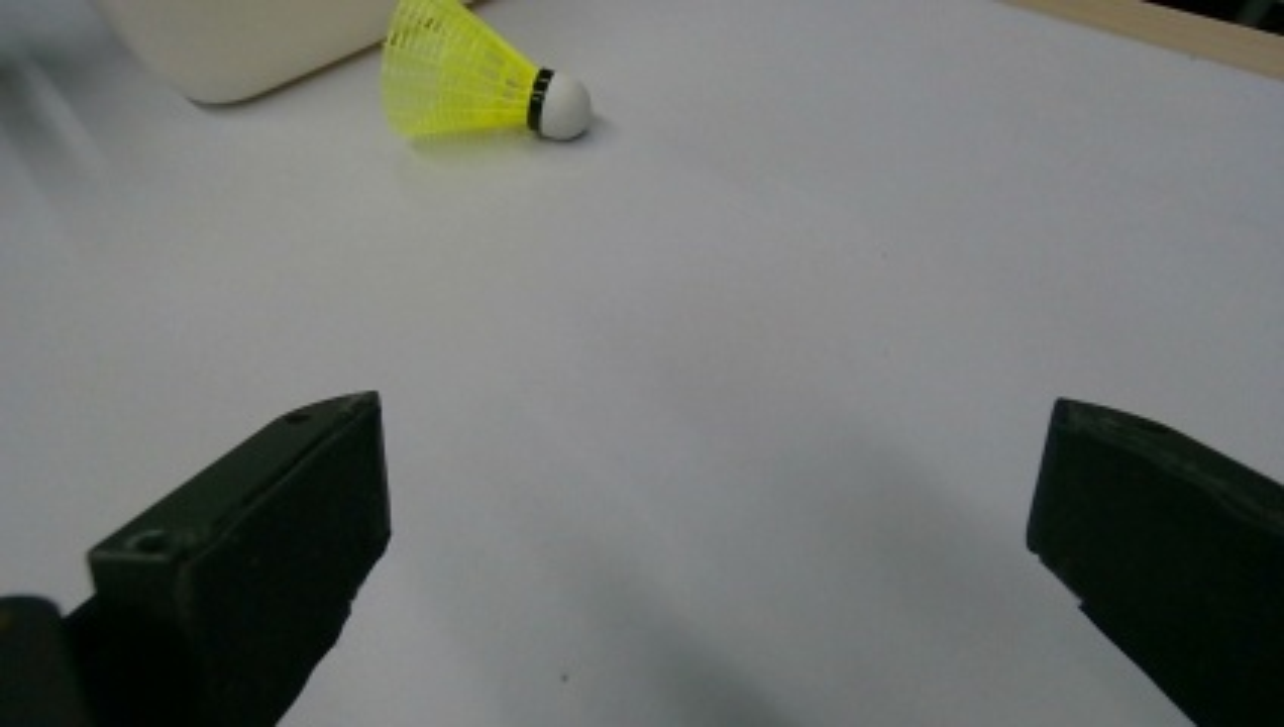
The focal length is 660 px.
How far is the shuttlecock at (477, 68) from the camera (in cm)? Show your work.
Real size ≈ 6.8 cm
Endpoints: (382, 67), (549, 70)
Apparent size = √((549 − 382)² + (70 − 67)²) = 167 px
Depth = focal length × real size / apparent size = 660 × 6.8 / 167 = 26.9 cm
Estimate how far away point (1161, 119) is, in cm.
26.6
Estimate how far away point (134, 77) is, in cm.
35.4
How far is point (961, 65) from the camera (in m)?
0.305
